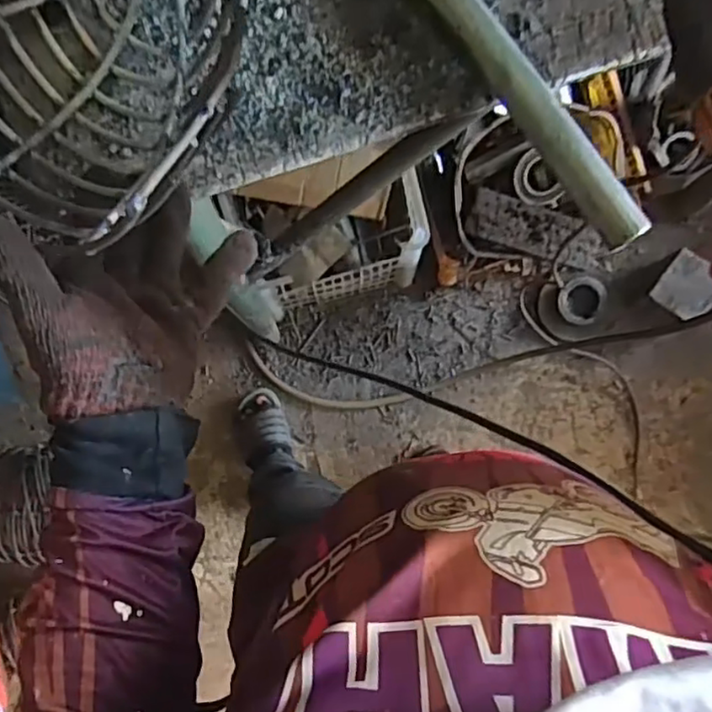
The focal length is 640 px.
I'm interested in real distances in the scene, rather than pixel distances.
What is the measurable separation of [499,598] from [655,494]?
1.140m

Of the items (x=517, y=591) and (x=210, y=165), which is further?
(x=210, y=165)

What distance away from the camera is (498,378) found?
1.307 m

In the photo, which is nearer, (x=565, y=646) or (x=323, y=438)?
(x=565, y=646)

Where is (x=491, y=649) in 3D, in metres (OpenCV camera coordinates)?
(0.055, 0.120, 0.255)

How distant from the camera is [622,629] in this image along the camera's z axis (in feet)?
0.855

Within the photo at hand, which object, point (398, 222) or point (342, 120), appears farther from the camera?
point (398, 222)

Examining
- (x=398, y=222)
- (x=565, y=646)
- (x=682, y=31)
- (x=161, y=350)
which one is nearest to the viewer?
(x=565, y=646)

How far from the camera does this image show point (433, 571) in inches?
11.09

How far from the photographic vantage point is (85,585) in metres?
0.309

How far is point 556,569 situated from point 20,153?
0.385 m

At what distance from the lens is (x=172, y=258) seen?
419mm

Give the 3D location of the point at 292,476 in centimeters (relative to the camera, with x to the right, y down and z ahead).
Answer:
(-8.4, 16.0, 82.1)

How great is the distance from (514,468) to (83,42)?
380 millimetres

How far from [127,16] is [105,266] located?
0.537 feet

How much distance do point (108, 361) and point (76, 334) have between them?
0.072 ft

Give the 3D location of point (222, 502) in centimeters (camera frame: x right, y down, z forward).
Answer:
(-27.6, 30.4, 127.4)

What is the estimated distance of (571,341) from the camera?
129.5cm

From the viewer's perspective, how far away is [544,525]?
0.996 ft

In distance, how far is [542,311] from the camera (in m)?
1.294

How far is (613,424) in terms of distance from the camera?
1.308 meters

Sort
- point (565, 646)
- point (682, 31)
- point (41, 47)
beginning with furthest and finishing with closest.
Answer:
point (41, 47), point (682, 31), point (565, 646)

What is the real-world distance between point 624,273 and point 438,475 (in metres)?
1.016
